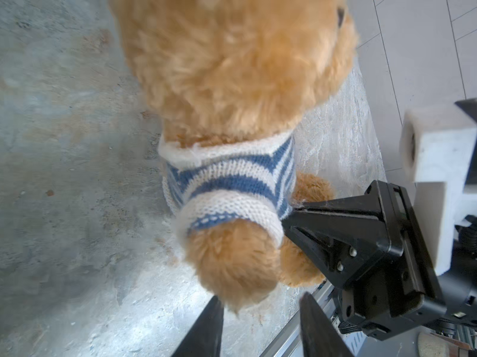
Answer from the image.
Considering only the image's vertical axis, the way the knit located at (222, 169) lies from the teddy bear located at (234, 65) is down.
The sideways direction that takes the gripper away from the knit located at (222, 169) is right.
